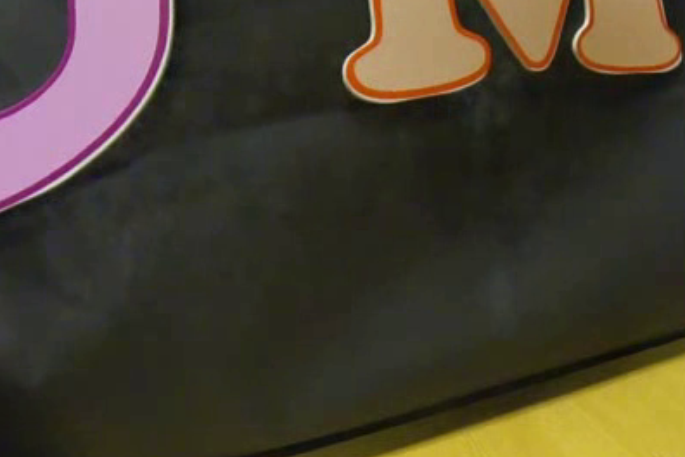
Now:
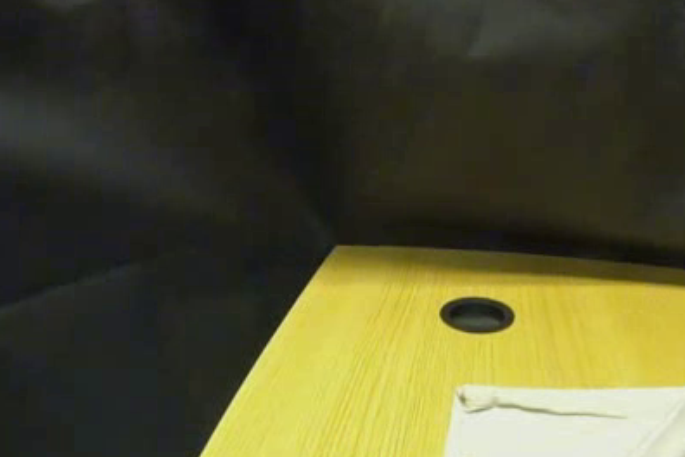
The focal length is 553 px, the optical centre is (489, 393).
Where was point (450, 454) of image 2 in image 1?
out of view
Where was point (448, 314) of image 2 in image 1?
out of view
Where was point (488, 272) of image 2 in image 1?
out of view
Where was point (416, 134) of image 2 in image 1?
[61, 435]
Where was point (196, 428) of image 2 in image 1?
out of view
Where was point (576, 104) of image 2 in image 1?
[152, 364]
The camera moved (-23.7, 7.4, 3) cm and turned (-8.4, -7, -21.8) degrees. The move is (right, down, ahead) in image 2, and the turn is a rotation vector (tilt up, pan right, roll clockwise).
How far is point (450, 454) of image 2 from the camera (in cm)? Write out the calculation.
Same point in image 1: out of view, so can't triangulate
Depth ≈ 27.5 cm
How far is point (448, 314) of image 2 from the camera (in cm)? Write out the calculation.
Same point in image 1: out of view, so can't triangulate
Depth ≈ 41.0 cm
